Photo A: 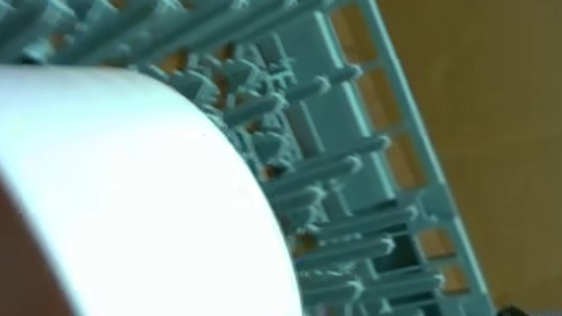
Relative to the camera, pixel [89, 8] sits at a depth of 27.2cm.
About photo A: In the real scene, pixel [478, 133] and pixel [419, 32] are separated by 12.8cm, point to point.
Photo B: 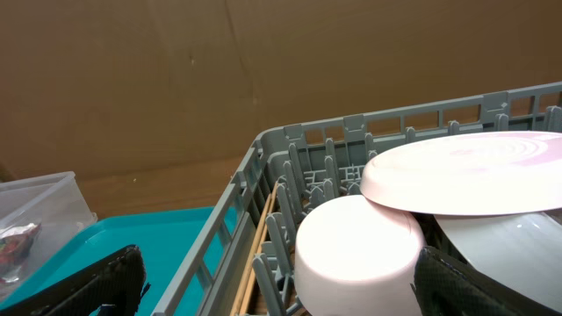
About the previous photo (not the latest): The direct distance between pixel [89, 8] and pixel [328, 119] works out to 20.0cm.
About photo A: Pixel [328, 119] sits 41.1cm from the camera.
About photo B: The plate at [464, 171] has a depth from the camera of 22.1cm.
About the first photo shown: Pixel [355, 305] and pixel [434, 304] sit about 6.8cm from each other.
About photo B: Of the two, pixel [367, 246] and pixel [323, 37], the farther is pixel [323, 37].
